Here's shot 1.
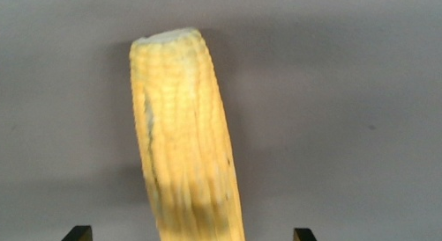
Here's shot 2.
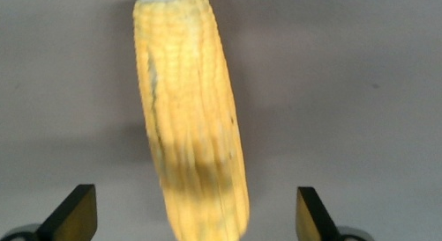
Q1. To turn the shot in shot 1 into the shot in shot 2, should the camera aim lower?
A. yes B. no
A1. A

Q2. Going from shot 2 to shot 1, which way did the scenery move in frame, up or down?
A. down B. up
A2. A

